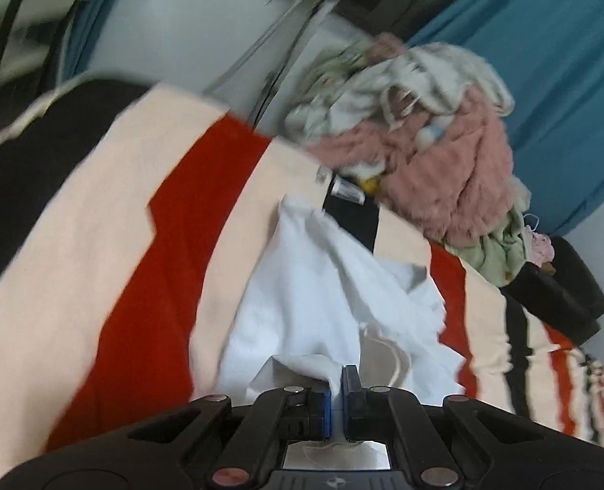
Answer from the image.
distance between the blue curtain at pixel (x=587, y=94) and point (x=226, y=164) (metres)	1.861
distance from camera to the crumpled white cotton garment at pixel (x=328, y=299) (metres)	0.348
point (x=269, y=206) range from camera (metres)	0.438
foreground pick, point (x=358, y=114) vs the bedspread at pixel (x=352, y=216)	bedspread at pixel (x=352, y=216)
